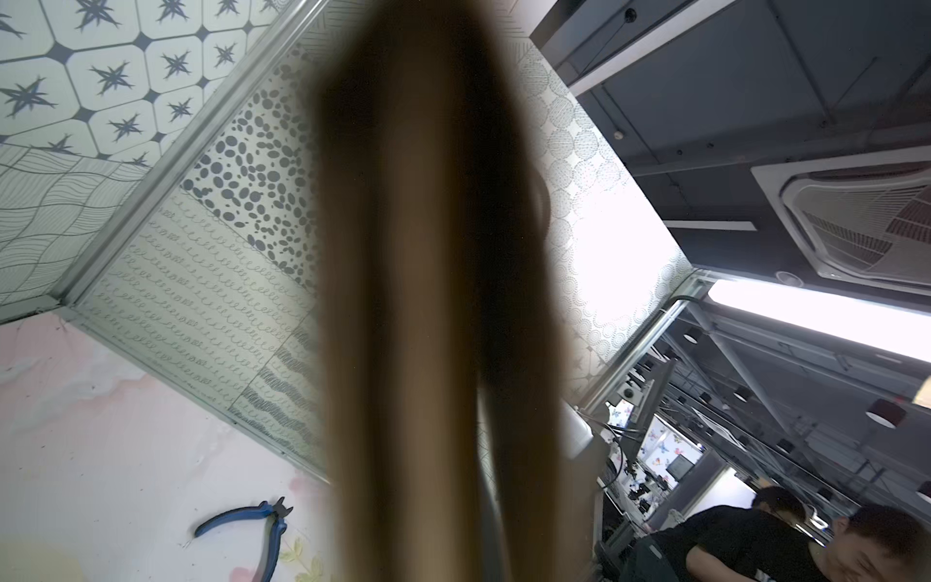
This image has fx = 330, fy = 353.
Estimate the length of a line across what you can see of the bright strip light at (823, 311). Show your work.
True size ≈ 7.2 cm
Edges: (818, 331), (828, 293)
Size in pixels = √((828 − 818)² + (331 − 293)²) = 39 px
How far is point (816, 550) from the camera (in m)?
1.038
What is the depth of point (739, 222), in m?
2.350
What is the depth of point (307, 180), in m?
0.650
